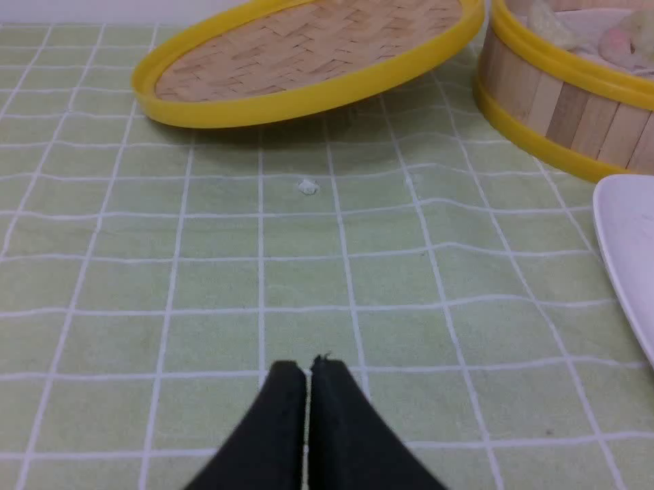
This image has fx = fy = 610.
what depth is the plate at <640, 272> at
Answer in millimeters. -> About 341 mm.
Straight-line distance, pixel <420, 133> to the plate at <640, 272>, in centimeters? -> It comes to 17.7 cm.
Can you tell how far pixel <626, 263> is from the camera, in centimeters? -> About 34.3 cm.
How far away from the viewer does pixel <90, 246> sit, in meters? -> Roughly 0.345 m from the viewpoint.
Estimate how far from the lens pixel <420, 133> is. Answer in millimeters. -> Close to 450 mm.
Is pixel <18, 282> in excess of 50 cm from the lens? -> no
